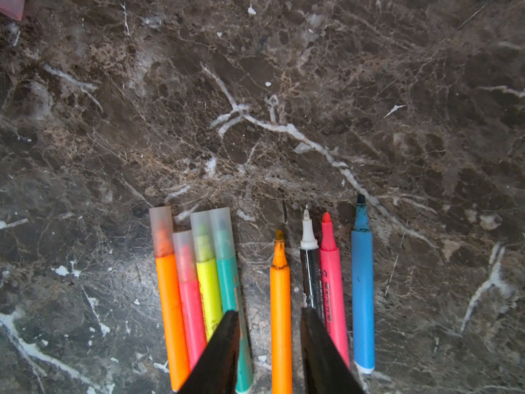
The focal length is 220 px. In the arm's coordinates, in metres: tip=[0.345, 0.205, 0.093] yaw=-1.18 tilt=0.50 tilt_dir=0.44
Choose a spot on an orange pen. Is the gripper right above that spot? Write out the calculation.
Orange pen: at (280, 270)
Going straight down, the gripper lands at: (273, 272)
Gap right in the picture: about 0.005 m
Gap up in the picture: about 0.002 m
Picture right, in the arm's axes = (cos(yaw), sin(yaw)) = (cos(-1.18), sin(-1.18)) = (0.381, -0.925)
Picture up, in the arm's axes = (-sin(yaw), cos(yaw)) = (0.925, 0.381)
Move = gap right * picture right + gap up * picture up = 0.005 * (0.381, -0.925) + 0.002 * (0.925, 0.381) = (0.004, -0.004) m
Goal = tip + move = (0.345, 0.205) + (0.004, -0.004) = (0.349, 0.201) m
Length of the move = sqrt(0.004^2 + (-0.004)^2) = 0.006 m
Lined up (within 0.02 m)? 0.006 < 0.02, so yes
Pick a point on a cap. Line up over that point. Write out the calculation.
Cap: at (162, 227)
Going straight down, the gripper lands at: (273, 272)
Gap right in the picture: about -0.086 m
Gap up in the picture: about 0.031 m
Picture right, in the arm's axes = (cos(yaw), sin(yaw)) = (cos(-1.18), sin(-1.18)) = (0.381, -0.925)
Picture up, in the arm's axes = (-sin(yaw), cos(yaw)) = (0.925, 0.381)
Move = gap right * picture right + gap up * picture up = -0.086 * (0.381, -0.925) + 0.031 * (0.925, 0.381) = (-0.004, 0.091) m
Goal = tip + move = (0.345, 0.205) + (-0.004, 0.091) = (0.341, 0.296) m
Length of the move = sqrt((-0.004)^2 + 0.091^2) = 0.091 m
Lined up to begin with (within 0.02 m)? 0.091 >= 0.02, so no
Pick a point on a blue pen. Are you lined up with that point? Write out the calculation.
Blue pen: at (361, 234)
Going straight down, the gripper lands at: (273, 272)
Gap right in the picture: about 0.064 m
Gap up in the picture: about 0.028 m
Picture right, in the arm's axes = (cos(yaw), sin(yaw)) = (cos(-1.18), sin(-1.18)) = (0.381, -0.925)
Picture up, in the arm's axes = (-sin(yaw), cos(yaw)) = (0.925, 0.381)
Move = gap right * picture right + gap up * picture up = 0.064 * (0.381, -0.925) + 0.028 * (0.925, 0.381) = (0.050, -0.049) m
Goal = tip + move = (0.345, 0.205) + (0.050, -0.049) = (0.395, 0.156) m
Length of the move = sqrt(0.050^2 + (-0.049)^2) = 0.070 m
Lined up (within 0.02 m)? 0.070 >= 0.02, so no
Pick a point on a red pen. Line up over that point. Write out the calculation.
Red pen: at (330, 253)
Going straight down, the gripper lands at: (273, 272)
Gap right in the picture: about 0.042 m
Gap up in the picture: about 0.014 m
Picture right, in the arm's axes = (cos(yaw), sin(yaw)) = (cos(-1.18), sin(-1.18)) = (0.381, -0.925)
Picture up, in the arm's axes = (-sin(yaw), cos(yaw)) = (0.925, 0.381)
Move = gap right * picture right + gap up * picture up = 0.042 * (0.381, -0.925) + 0.014 * (0.925, 0.381) = (0.029, -0.034) m
Goal = tip + move = (0.345, 0.205) + (0.029, -0.034) = (0.374, 0.171) m
Length of the move = sqrt(0.029^2 + (-0.034)^2) = 0.045 m
Lined up to begin with (within 0.02 m)? 0.045 >= 0.02, so no
